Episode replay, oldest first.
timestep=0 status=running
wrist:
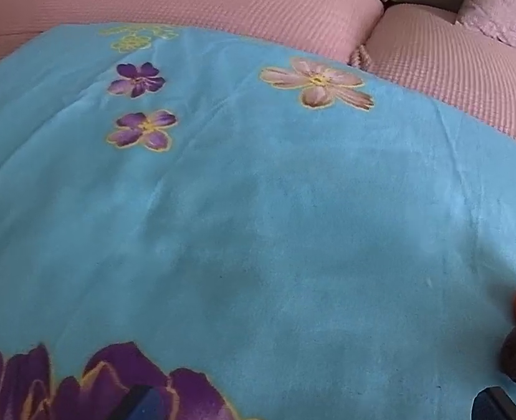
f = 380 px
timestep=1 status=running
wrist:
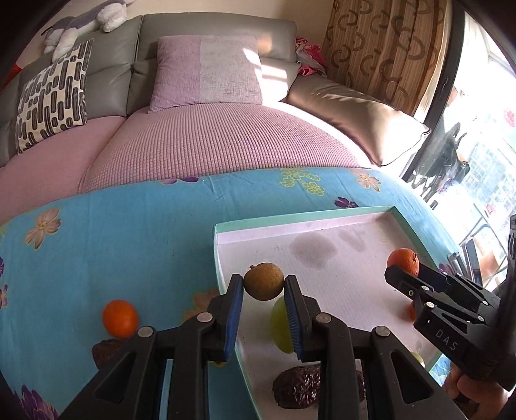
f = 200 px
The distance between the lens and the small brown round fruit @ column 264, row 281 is 11.4 cm.
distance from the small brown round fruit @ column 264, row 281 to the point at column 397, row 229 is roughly 28.2 cm
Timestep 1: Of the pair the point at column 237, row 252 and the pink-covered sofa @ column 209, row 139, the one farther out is the pink-covered sofa @ column 209, row 139.
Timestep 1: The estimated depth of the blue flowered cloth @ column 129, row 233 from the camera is 19.7 cm.
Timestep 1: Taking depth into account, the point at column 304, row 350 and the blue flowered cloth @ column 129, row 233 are 22.2 cm apart.
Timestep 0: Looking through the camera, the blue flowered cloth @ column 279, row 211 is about 19.2 cm away.
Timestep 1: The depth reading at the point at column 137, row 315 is 13.7 cm.
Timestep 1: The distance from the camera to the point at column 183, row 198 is 24.7 cm.
